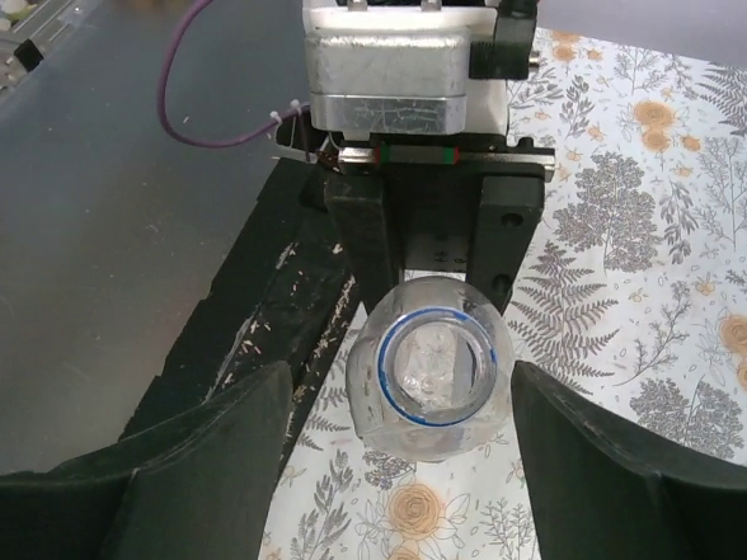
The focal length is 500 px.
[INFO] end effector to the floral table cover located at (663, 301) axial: 22.1 centimetres
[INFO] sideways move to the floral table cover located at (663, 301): Right: 23.9 centimetres
